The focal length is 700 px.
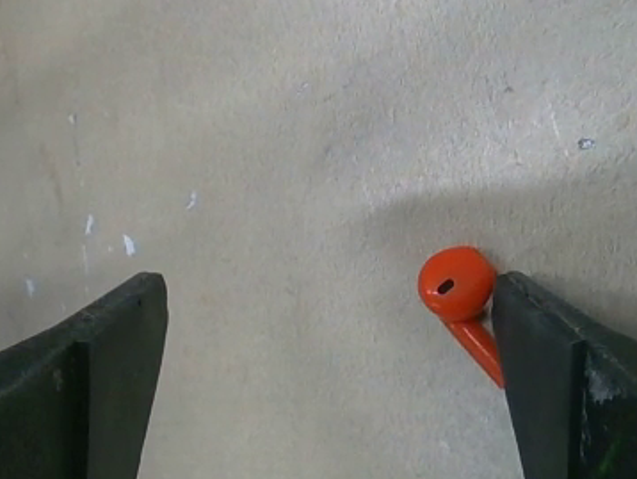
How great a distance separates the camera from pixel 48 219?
0.260 meters

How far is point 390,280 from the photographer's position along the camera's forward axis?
0.561 feet

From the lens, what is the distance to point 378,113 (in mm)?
163

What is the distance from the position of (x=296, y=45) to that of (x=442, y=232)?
5.9 cm

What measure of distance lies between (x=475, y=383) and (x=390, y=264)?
34 millimetres

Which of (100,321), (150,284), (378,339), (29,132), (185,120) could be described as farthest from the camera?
(29,132)

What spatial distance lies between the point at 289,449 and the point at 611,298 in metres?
0.108

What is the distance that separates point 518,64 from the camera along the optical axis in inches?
5.50

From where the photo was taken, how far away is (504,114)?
0.144 metres

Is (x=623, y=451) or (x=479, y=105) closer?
(x=623, y=451)

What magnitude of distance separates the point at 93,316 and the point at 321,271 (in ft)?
0.254

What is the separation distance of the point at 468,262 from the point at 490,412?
0.038 m

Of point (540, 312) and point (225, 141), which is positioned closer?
point (540, 312)

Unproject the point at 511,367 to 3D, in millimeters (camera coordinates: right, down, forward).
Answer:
(39, 26, 141)

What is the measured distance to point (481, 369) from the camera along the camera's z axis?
6.33 inches

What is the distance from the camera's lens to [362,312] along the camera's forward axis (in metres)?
0.179

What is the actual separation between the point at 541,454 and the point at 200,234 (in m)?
0.123

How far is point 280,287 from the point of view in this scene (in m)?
0.195

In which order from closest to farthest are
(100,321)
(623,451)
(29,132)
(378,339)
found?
(623,451) < (100,321) < (378,339) < (29,132)

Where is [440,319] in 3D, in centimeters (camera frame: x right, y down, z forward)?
(2.9, 1.9, 16.5)

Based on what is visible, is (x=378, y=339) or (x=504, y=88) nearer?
(x=504, y=88)

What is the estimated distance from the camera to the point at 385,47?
0.518 ft

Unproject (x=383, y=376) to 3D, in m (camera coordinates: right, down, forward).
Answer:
(0.017, 0.035, 0.179)
